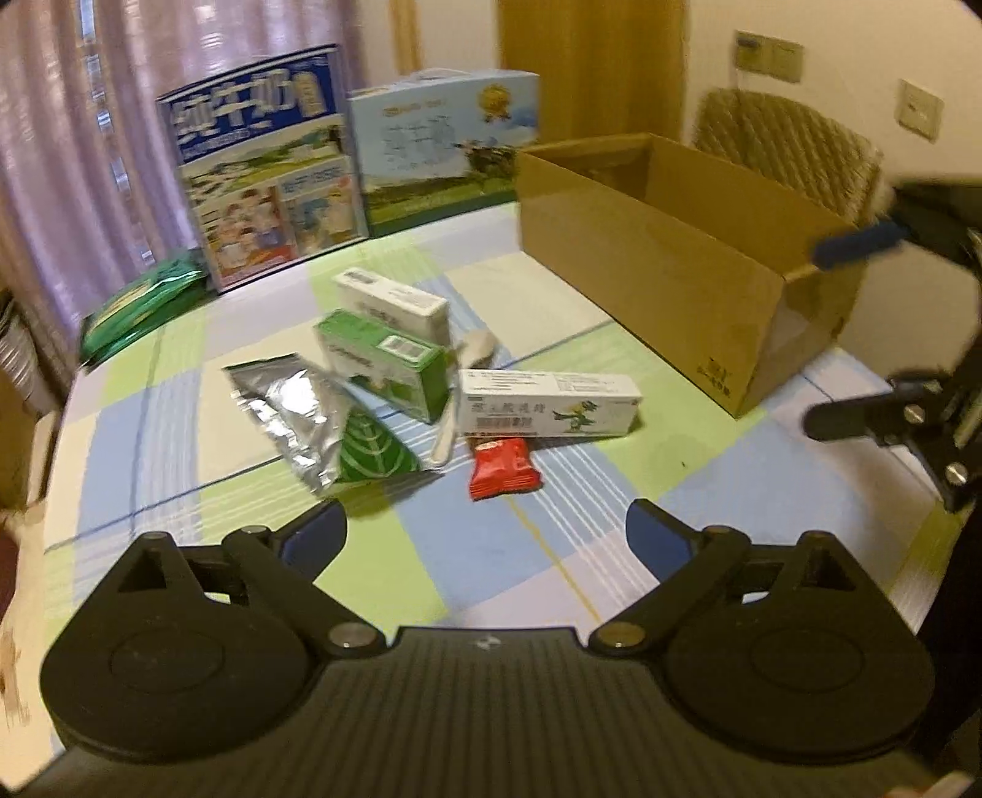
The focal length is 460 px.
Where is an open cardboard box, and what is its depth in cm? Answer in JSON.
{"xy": [676, 271], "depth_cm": 32.6}
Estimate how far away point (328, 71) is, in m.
0.42
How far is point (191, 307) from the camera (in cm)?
50.4
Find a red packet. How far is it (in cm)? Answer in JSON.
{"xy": [505, 470], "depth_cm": 29.5}
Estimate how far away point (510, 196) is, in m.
0.65
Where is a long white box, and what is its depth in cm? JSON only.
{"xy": [550, 402], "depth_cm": 29.2}
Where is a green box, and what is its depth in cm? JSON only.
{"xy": [381, 366], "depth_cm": 33.3}
